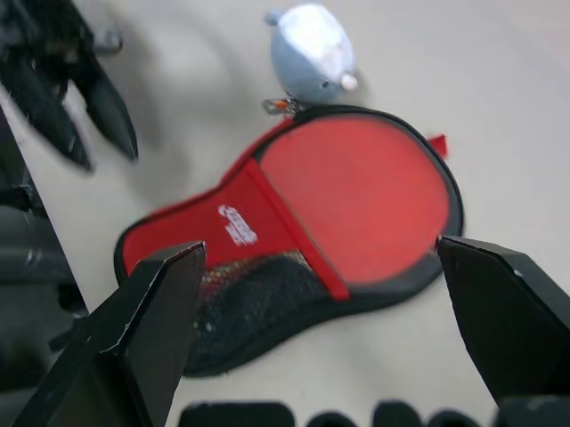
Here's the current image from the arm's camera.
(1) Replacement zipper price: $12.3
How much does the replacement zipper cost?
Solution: $12.3
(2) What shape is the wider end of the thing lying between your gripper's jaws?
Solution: Rounded, nearly circular
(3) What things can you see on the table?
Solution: A zippered case and a small plush toy
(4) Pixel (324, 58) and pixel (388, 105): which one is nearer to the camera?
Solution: Pixel (324, 58), by the look of it.
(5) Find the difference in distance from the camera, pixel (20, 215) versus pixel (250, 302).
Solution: It's 0.221 metres deeper.
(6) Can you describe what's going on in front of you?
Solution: A red and black paddle-shaped case with a mesh pocket lies on a pale surface, with a small blue-grey and white plush toy beside it. My dark gripper jaws are at either side of the view, and another black robotic gripper is at the upper left.
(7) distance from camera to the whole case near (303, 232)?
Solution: Its depth is about 0.274 metres.
